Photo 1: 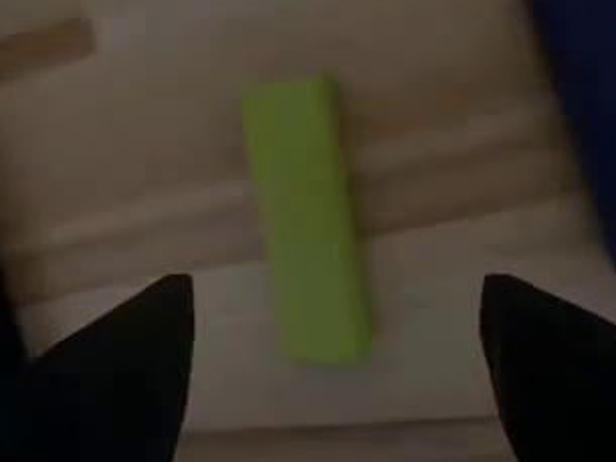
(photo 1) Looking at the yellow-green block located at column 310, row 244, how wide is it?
It's about 1.0 inches across.
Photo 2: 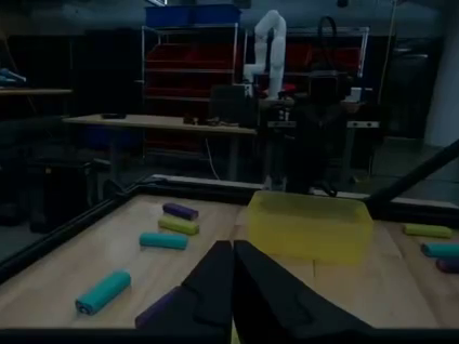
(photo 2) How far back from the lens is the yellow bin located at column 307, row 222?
I'd estimate 20.6 inches.
